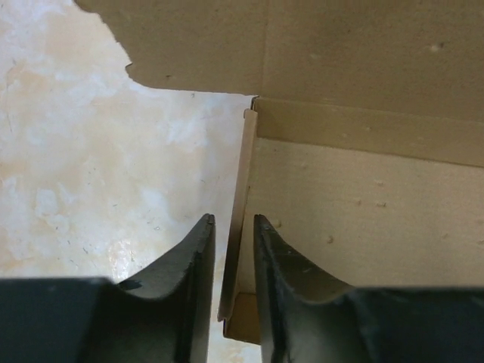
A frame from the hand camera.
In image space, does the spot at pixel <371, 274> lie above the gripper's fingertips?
no
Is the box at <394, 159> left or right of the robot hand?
right
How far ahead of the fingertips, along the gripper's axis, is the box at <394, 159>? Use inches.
1.8
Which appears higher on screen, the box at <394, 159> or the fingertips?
the box at <394, 159>
